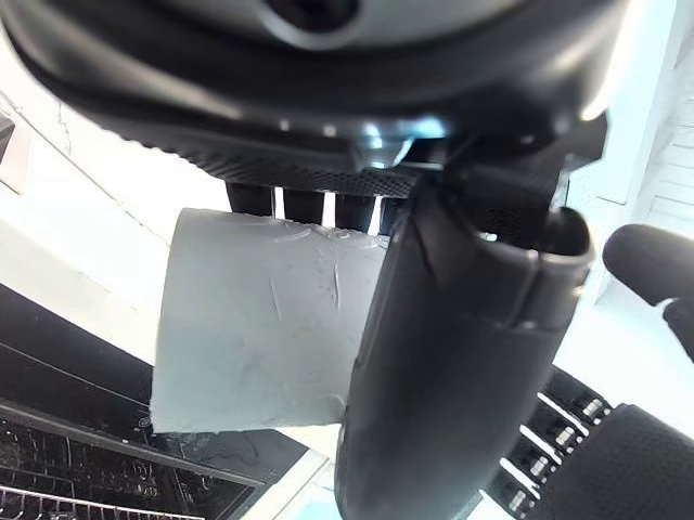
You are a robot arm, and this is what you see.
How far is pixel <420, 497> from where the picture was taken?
approximately 76 mm
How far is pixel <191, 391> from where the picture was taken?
approximately 87 mm
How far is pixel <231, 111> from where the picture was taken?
approximately 51 mm
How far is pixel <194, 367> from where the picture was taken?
approximately 86 mm
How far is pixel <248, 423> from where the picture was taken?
approximately 90 mm
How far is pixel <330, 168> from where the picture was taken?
approximately 64 mm
